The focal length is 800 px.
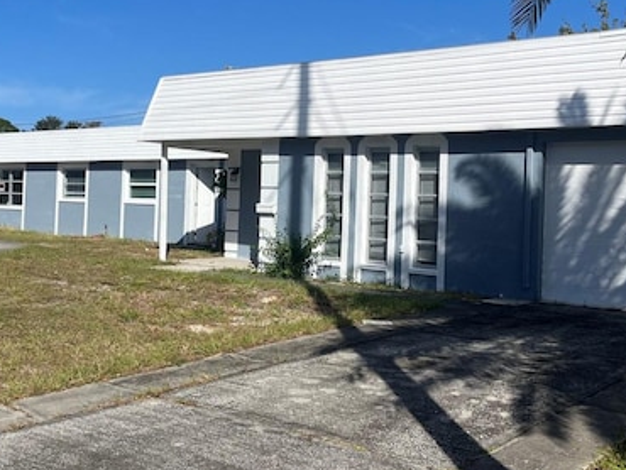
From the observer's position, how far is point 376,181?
13766 millimetres

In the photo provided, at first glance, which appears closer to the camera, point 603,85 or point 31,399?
point 31,399

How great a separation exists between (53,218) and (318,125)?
16002 millimetres

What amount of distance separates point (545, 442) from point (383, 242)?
28.4 ft

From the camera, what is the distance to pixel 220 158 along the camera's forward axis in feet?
70.5

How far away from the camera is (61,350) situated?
768cm

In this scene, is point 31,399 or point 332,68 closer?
point 31,399

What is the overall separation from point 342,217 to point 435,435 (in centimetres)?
902

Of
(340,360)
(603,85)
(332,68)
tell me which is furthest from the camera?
(332,68)

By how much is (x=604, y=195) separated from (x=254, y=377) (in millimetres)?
6703

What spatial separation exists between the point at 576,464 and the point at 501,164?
798 centimetres

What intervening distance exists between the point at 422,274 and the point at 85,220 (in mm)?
15864

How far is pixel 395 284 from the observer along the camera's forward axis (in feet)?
43.8

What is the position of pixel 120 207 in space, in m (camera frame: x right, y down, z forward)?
(-5.96, -0.88, 24.91)

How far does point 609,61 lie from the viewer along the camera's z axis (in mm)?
10647

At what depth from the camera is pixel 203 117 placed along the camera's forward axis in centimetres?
1579

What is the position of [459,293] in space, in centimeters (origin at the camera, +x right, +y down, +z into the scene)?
(229, 91, 1253)

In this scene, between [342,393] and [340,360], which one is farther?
[340,360]

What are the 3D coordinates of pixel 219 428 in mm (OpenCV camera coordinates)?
(-621, 1281, 5385)

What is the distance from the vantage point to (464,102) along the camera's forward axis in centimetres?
1218

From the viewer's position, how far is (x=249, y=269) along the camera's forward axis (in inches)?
611

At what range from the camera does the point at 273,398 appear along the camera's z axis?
6187mm

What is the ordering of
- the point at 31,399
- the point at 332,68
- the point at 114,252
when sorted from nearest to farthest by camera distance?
the point at 31,399 < the point at 332,68 < the point at 114,252
